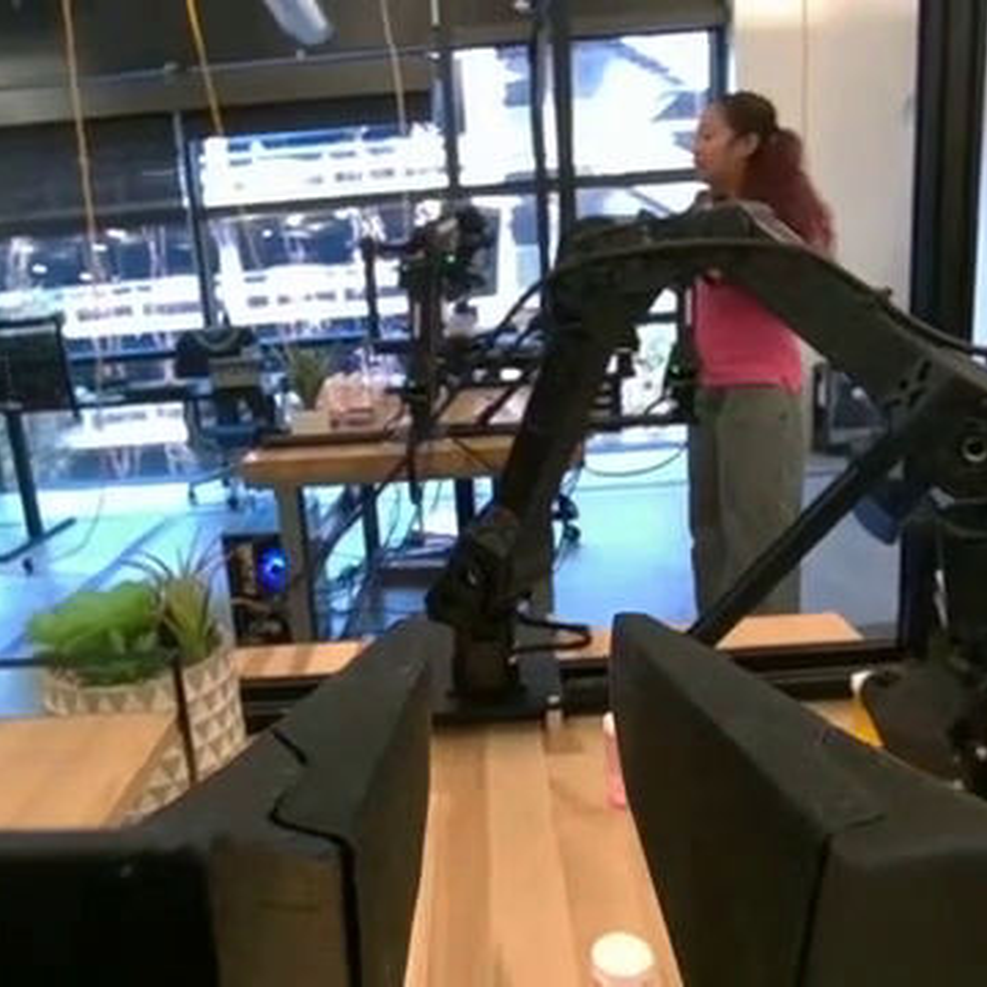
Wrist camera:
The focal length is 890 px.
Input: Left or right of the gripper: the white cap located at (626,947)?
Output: Easy: right.
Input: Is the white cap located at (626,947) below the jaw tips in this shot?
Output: Yes.
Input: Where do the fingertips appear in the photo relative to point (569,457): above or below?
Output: The fingertips appear below point (569,457) in the photo.
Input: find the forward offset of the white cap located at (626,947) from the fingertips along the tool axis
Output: Something like 0.211 m.
